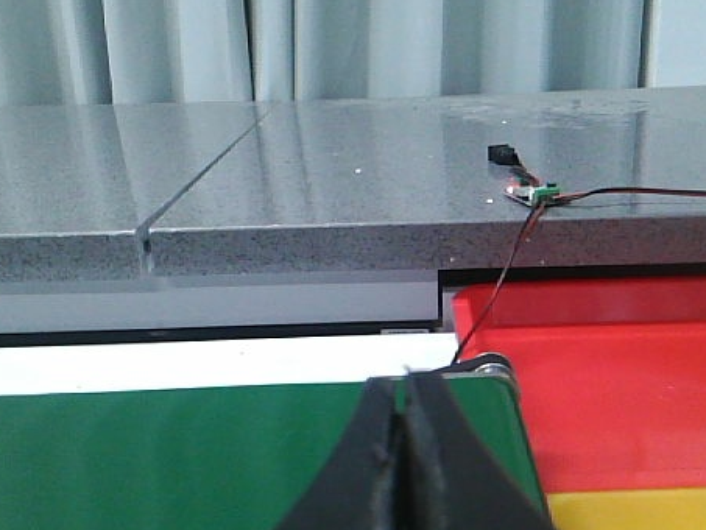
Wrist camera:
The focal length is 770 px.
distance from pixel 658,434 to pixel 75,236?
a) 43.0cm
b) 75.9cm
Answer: a)
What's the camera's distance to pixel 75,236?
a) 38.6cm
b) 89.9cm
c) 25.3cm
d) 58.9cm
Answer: d)
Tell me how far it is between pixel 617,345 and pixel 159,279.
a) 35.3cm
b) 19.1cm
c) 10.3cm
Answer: a)
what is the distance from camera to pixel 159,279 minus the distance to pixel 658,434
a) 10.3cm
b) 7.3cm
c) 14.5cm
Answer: c)
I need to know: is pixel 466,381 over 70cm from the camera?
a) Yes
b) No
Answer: b)
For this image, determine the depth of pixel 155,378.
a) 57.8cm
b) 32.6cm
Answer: a)
